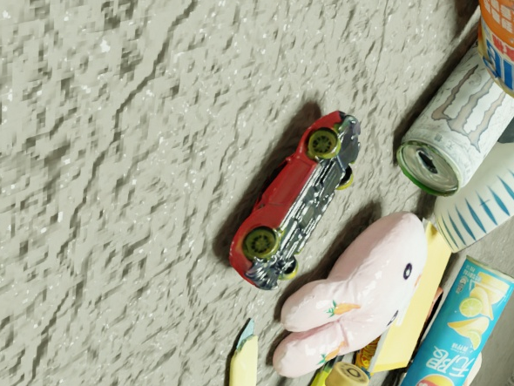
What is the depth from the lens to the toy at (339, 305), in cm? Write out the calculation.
Edge pixels: (273, 369), (426, 234)
Real size across the line of sight ≈ 15.3 cm
Size in the image = sqrt((426 - 273)^2 + (369 - 234)^2) = 204 px
Focal length ≈ 800 px
Distance = focal length * real size / size in the image = 800 * 15.3 / 204 = 60.0 cm
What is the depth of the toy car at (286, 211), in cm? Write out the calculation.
Edge pixels: (351, 115), (248, 283)
Real size across the line of sight ≈ 10.6 cm
Size in the image = sqrt((351 - 248)^2 + (283 - 115)^2) = 197 px
Distance = focal length * real size / size in the image = 800 * 10.6 / 197 = 43.0 cm
